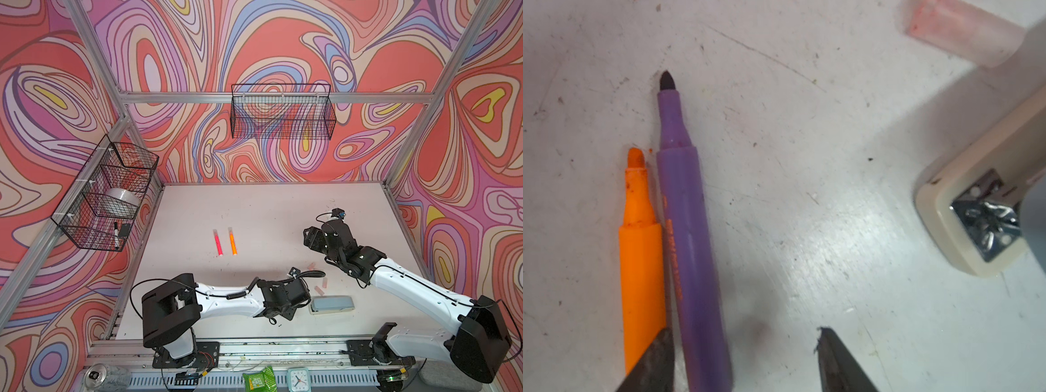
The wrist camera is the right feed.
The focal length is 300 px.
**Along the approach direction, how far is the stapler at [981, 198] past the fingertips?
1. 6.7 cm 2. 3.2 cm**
2

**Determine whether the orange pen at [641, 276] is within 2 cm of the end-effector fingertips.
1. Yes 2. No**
2

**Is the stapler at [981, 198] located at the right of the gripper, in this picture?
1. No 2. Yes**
2

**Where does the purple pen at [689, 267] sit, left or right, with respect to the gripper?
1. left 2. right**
1

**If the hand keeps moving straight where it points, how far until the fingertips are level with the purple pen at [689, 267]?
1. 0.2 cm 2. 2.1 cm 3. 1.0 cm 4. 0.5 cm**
2

